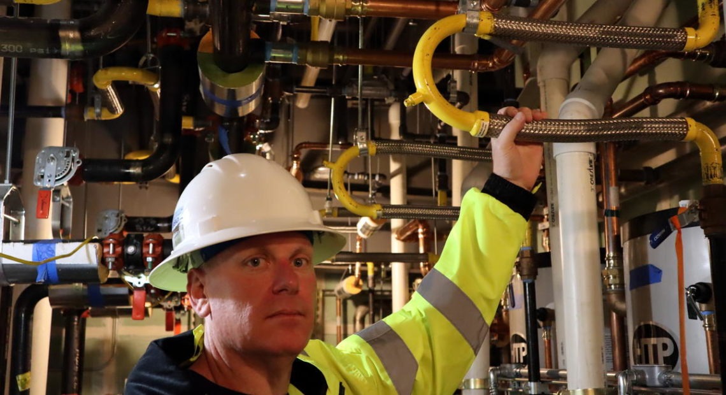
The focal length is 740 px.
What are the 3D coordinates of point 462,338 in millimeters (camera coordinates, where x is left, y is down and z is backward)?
(-173, 244, -1286)

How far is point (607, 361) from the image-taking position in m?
2.72

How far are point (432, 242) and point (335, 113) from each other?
1307 mm

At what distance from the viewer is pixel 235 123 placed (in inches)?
120

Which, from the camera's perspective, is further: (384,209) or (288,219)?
(384,209)

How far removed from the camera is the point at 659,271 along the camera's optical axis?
208cm

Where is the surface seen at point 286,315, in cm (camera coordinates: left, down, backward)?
(11, 17, -105)

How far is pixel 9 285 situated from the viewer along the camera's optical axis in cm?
240

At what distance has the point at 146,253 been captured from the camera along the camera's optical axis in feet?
8.75

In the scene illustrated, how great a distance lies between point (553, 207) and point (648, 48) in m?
0.89

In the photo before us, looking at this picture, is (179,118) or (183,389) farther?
(179,118)

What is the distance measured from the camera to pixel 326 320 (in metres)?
7.09

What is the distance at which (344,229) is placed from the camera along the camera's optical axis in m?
5.19

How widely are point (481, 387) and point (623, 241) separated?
726 millimetres

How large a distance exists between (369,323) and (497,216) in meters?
5.46

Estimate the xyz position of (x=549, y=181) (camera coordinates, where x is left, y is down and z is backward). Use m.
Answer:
(-0.55, -0.05, -2.19)

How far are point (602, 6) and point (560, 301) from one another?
35.1 inches

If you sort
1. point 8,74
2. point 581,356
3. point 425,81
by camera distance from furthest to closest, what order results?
point 8,74 → point 581,356 → point 425,81

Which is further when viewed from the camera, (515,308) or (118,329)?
(118,329)

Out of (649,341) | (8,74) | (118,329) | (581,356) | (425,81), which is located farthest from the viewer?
(118,329)

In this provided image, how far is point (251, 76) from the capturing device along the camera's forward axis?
2.13 meters

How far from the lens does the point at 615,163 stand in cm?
255

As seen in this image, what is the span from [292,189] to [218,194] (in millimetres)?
121
